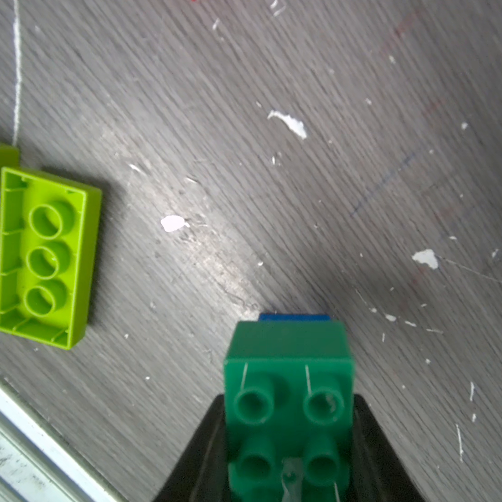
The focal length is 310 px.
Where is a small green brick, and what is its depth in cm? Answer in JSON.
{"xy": [51, 208], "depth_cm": 11.5}
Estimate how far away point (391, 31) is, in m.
0.108
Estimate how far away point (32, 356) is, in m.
0.145
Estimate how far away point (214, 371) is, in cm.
14.2
